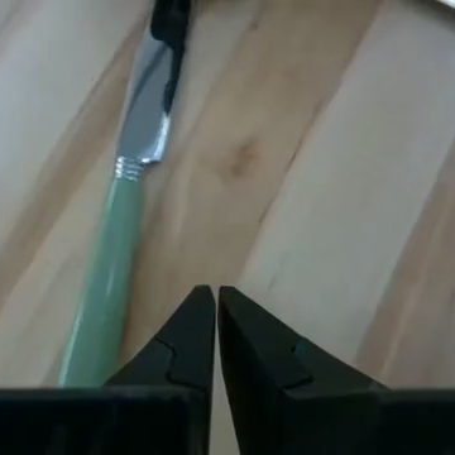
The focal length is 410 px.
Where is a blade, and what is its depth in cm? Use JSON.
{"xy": [162, 51], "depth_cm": 16.0}
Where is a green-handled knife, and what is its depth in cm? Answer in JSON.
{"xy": [94, 345], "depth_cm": 13.7}
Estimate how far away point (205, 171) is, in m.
0.151
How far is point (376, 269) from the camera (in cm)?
13.5
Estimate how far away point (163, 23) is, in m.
0.163
